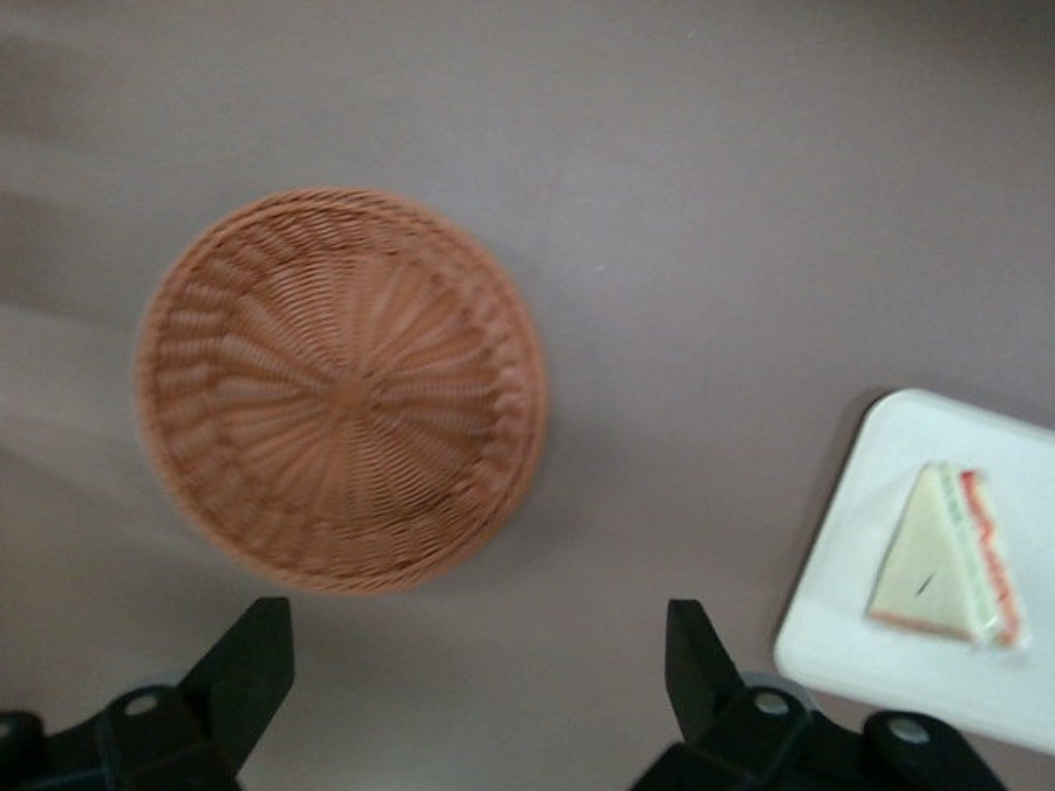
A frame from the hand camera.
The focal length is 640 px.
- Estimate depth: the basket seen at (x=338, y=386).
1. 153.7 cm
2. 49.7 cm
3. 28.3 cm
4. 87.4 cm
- 2
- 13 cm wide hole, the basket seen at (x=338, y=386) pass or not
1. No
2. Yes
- 1
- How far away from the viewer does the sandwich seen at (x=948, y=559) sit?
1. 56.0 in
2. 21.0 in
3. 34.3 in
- 2
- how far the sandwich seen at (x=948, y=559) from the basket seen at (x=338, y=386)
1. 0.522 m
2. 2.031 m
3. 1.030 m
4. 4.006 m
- 1
